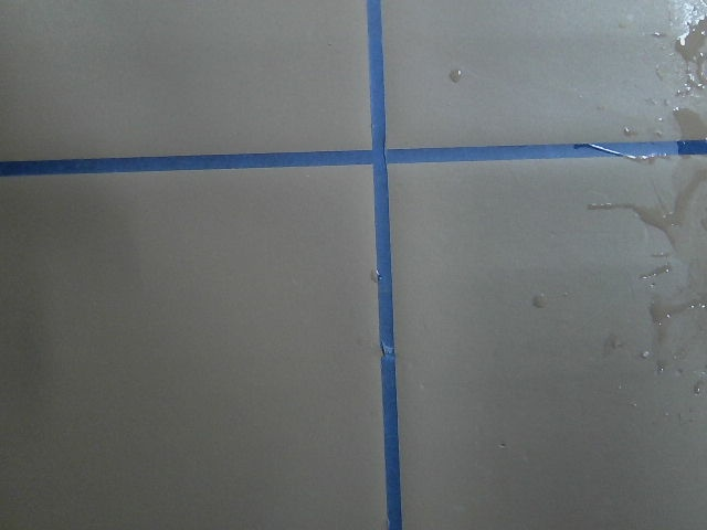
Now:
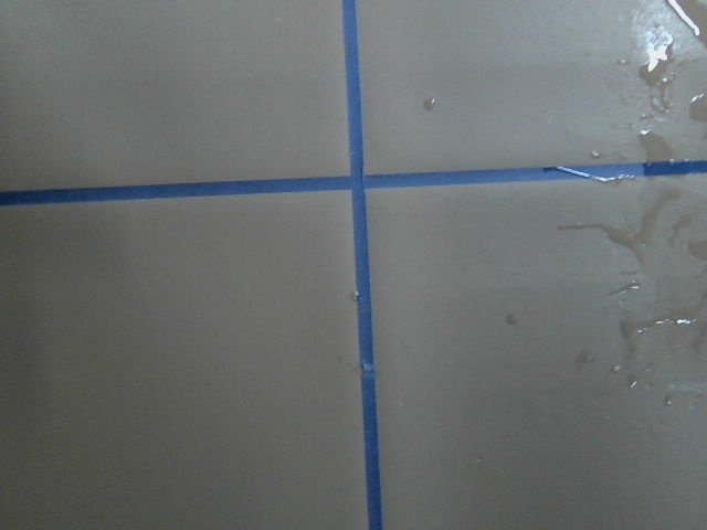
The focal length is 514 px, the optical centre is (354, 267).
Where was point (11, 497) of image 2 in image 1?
[17, 480]
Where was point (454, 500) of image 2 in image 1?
[475, 488]
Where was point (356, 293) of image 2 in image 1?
[376, 272]
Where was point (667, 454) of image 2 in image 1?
[695, 443]
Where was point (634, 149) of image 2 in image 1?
[669, 127]
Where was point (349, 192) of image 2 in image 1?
[371, 167]
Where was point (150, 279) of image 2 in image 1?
[162, 256]
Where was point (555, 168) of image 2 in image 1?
[586, 145]
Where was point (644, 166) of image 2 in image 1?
[678, 144]
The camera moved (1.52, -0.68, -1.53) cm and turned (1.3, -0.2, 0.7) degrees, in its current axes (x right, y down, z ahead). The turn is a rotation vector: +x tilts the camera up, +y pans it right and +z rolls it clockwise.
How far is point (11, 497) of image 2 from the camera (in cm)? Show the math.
In image 1: (17, 480)
Lens distortion: small
With the camera's turn undone = (17, 480) rotated by (-1.3, 0.2, -0.7) degrees = (19, 497)
Shift in x = 19 − 11 = 8 px, too small to triangulate
Depth ≈ 35.2 cm
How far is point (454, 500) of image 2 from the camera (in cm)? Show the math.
In image 1: (475, 488)
Lens distortion: small
With the camera's turn undone = (475, 488) rotated by (-1.3, 0.2, -0.7) degrees = (481, 501)
Shift in x = 481 − 454 = 27 px
Pixels from centre = 481 − 354 = 127 px
Depth = (focal length × move right − pixels from centre × move ahead) / shift = (514 × 1.52 − 127 × (-1.53)) / 27 = (781.28 − (-194.31)) / 27 = 975.59 / 27 = 36.1 cm
